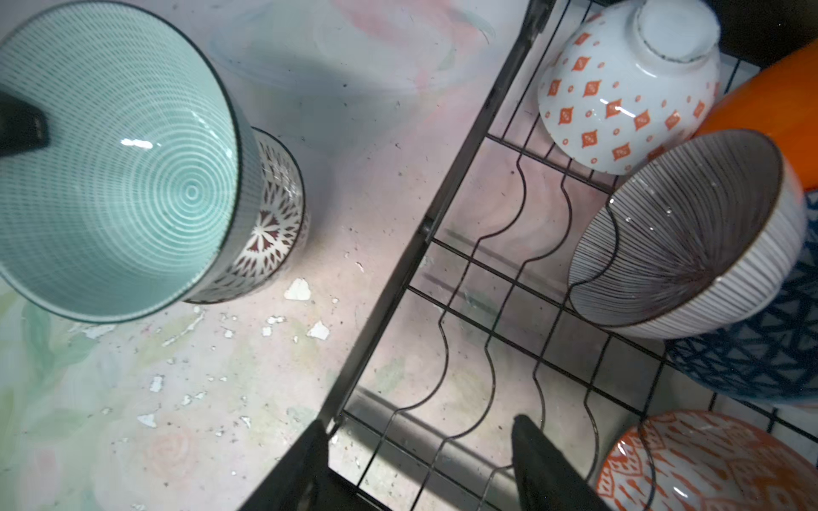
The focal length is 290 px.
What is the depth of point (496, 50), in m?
0.268
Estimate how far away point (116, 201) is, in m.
0.148
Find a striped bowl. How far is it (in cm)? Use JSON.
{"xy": [682, 230], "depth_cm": 18.1}
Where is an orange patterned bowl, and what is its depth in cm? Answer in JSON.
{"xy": [708, 460], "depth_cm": 16.9}
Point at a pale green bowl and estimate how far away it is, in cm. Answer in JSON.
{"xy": [119, 177], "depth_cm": 14.8}
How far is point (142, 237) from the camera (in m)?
0.149
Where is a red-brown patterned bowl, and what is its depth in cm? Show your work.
Position in the image: (269, 230)
Edges: (233, 300), (292, 155)
Span in the image = √((292 − 233)² + (300 − 155)²) = 157 px
True span ≈ 9.5 cm
Depth = focal length × true span ÷ span in the image = 290 × 9.5 ÷ 157 = 17.5 cm
